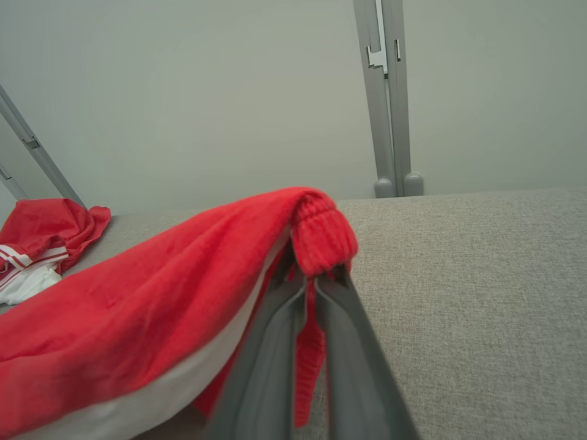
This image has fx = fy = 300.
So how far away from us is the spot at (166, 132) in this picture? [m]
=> 0.686 m
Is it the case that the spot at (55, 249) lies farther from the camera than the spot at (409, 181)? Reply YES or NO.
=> NO
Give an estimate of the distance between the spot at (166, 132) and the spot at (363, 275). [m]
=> 0.611 m
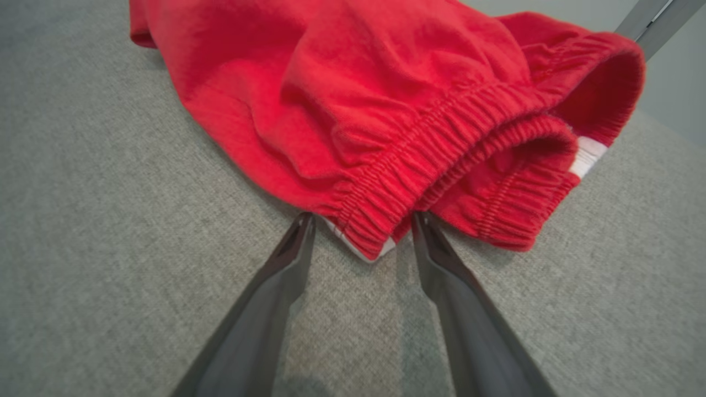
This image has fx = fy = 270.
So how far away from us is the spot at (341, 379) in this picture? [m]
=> 0.089 m
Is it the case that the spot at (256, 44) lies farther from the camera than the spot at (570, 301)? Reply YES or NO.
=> YES
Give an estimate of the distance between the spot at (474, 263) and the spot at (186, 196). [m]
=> 0.128 m
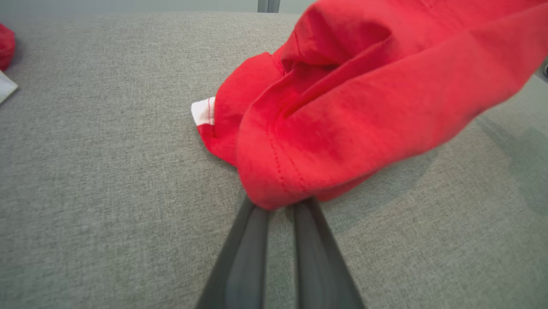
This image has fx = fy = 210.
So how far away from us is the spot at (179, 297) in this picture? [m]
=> 0.093 m
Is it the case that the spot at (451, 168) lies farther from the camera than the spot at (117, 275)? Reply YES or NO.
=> YES
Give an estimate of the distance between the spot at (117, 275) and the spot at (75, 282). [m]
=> 0.018 m
